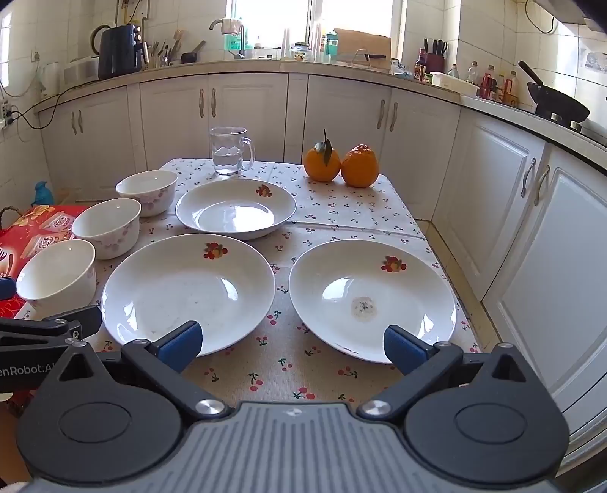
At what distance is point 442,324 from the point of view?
257 millimetres

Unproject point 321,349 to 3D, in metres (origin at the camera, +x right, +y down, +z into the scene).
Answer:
(0.026, 0.084, 0.256)

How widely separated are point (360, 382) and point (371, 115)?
124.4cm

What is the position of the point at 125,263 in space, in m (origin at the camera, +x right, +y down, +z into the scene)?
(-0.191, 0.003, 0.282)

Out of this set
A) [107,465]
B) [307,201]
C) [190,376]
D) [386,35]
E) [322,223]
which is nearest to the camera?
[107,465]

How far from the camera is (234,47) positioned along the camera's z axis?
1.31m

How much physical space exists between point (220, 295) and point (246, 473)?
268mm

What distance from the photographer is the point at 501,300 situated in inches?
32.66

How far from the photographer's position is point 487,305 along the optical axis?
91.3 cm

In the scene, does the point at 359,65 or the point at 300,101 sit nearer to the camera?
the point at 300,101

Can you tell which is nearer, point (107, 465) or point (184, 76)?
point (107, 465)

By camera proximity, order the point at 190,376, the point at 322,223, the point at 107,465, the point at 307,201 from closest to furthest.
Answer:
the point at 107,465, the point at 190,376, the point at 322,223, the point at 307,201

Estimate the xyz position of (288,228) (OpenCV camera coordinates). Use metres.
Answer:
(-0.008, -0.048, 0.424)

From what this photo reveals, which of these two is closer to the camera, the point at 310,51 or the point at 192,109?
the point at 192,109

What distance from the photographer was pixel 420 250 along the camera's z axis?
408mm

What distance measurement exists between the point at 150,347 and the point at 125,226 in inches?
11.33

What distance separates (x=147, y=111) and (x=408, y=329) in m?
1.48

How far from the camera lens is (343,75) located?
3.337ft

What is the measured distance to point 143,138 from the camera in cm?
123.7

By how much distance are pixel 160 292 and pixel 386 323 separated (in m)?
0.24

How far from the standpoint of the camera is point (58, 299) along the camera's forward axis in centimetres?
20.7

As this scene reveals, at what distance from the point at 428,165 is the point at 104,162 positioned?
179.1 cm

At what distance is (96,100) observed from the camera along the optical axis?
107.0 cm
